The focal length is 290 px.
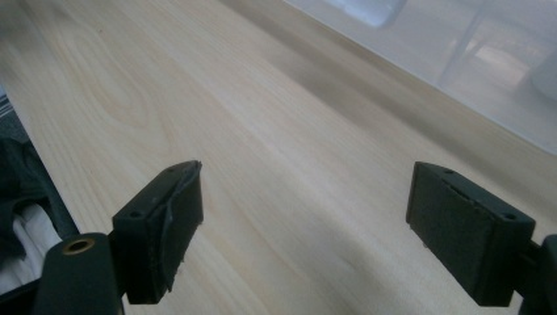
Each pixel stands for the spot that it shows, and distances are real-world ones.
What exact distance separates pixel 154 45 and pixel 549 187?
0.886ft

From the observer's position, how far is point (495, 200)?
0.072 meters

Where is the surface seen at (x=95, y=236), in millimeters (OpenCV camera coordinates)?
(-42, 18, 66)

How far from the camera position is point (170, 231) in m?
0.072

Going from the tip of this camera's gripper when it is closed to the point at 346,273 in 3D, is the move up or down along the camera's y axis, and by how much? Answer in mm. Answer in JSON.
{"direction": "down", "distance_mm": 48}

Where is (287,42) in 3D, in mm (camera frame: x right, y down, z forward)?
(7, -86, 212)

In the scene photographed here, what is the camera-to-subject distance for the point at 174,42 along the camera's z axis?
22.3 cm

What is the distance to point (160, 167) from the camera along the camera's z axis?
17.0 cm

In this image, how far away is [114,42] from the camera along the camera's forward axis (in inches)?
9.01

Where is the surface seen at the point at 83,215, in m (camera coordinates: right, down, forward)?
(-0.109, 0.033, 0.159)

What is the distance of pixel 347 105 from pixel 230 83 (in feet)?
0.265

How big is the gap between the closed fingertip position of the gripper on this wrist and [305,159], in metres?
0.053

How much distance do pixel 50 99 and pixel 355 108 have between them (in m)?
0.214

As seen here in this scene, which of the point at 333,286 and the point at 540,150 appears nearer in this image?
the point at 333,286

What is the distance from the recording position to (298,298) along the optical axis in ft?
0.428

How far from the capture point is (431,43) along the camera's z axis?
201 mm

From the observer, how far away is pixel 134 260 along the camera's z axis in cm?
6.6

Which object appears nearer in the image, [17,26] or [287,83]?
[287,83]

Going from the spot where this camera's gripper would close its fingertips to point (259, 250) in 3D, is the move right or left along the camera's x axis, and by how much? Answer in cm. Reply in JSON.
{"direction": "left", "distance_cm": 1.8}

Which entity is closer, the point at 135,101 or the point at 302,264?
the point at 302,264

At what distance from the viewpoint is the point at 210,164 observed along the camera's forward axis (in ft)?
0.550

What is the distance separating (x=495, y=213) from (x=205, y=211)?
0.416 feet

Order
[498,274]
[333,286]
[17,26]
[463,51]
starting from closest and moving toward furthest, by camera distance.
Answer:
[498,274], [333,286], [463,51], [17,26]

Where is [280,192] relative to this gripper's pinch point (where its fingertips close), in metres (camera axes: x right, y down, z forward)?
(-0.007, 0.013, 0.044)

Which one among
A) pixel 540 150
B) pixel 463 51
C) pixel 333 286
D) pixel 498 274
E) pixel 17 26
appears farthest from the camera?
pixel 17 26

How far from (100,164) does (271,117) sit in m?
0.109
